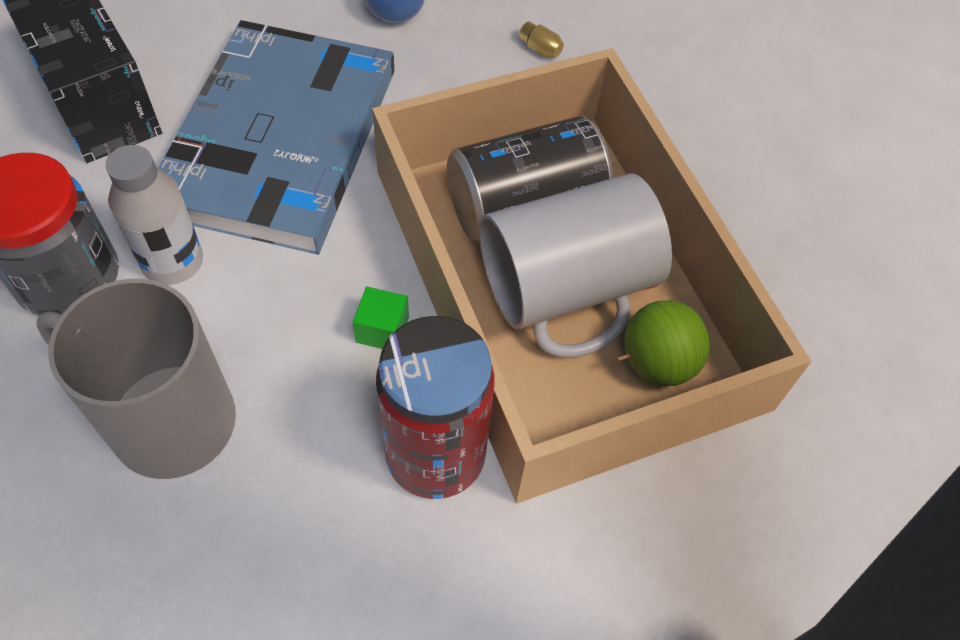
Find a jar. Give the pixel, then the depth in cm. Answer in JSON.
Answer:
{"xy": [435, 405], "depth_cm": 49.5}

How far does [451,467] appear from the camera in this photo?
0.56 m

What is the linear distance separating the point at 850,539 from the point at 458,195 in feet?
1.20

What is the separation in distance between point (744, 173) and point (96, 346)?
20.42 inches

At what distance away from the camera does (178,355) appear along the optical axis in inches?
24.82

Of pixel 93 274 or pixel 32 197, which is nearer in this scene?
pixel 32 197

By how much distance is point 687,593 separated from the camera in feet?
1.91

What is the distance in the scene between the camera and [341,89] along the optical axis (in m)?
0.76

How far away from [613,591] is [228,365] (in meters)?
0.31

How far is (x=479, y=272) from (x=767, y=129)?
29.5cm

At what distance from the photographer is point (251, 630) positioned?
56.1 cm

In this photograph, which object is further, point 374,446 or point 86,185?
point 86,185

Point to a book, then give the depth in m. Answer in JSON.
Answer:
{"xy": [277, 134], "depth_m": 0.733}

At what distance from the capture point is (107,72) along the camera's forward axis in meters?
0.68

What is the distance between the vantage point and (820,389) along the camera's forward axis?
2.171 ft

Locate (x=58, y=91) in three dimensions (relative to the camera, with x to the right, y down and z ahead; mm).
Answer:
(-311, -169, 673)

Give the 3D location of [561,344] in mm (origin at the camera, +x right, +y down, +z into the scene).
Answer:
(59, 18, 655)

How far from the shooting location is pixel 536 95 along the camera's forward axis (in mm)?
727

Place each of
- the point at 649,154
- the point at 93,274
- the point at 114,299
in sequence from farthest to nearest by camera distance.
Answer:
the point at 649,154 > the point at 93,274 > the point at 114,299
